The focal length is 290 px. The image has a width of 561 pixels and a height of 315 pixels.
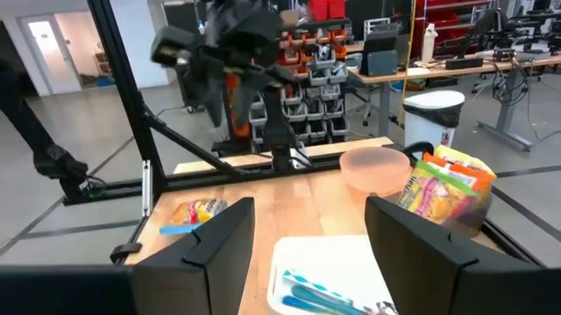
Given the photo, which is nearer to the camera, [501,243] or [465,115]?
[501,243]

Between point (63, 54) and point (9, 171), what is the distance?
2761 mm

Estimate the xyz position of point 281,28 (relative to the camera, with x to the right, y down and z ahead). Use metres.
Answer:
(0.000, -0.151, 0.325)

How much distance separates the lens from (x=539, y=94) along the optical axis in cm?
371.1

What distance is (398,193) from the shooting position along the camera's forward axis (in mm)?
602

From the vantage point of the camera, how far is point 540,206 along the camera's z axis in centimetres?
185.2

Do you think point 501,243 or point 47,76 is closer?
point 501,243

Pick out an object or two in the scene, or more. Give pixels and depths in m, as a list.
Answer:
- snack bag [447,187]: 0.517 m

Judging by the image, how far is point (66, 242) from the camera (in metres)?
1.985

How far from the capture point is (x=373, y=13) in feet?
15.260

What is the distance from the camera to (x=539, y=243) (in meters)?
1.573

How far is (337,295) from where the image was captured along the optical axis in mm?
457

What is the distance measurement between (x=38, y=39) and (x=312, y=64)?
5.251 m

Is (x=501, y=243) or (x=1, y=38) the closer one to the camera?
(x=501, y=243)

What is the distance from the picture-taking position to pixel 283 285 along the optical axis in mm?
487

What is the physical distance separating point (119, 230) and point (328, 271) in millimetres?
2021

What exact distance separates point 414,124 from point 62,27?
583.9cm

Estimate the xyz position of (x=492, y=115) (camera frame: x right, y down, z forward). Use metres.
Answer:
(2.470, -0.520, 3.289)
